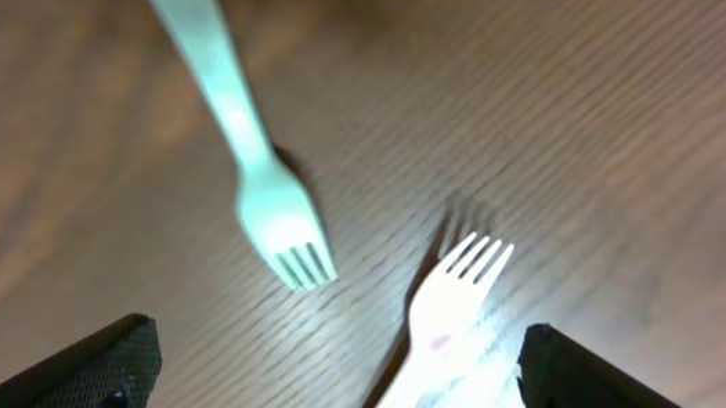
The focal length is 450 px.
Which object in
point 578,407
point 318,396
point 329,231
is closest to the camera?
point 578,407

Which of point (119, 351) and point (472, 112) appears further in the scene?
point (472, 112)

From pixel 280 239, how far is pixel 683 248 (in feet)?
0.53

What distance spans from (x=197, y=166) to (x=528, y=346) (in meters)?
0.13

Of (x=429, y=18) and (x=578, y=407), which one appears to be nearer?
(x=578, y=407)

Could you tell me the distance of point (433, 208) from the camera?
0.585 feet

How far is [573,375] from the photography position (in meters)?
0.08

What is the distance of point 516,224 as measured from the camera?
182 mm

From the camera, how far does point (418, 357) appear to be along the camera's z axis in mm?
198

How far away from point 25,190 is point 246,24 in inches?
4.31

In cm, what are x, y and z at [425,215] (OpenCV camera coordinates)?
(2.4, 0.4, 17.9)

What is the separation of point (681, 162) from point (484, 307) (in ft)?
0.31

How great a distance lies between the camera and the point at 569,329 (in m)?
0.20

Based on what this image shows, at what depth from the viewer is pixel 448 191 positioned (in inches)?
6.94

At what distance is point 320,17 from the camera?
15.4cm

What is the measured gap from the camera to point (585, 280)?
192mm

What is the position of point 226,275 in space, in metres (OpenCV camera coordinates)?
(-0.057, 0.030, 0.183)

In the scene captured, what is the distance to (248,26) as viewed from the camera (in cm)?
15.3

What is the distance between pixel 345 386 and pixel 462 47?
0.15m

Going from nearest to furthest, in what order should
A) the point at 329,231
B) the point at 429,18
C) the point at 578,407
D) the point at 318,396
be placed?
the point at 578,407 → the point at 429,18 → the point at 329,231 → the point at 318,396

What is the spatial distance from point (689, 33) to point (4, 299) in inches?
11.28

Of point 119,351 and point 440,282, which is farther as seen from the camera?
point 440,282

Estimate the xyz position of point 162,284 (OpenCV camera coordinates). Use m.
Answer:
(-0.084, 0.033, 0.183)
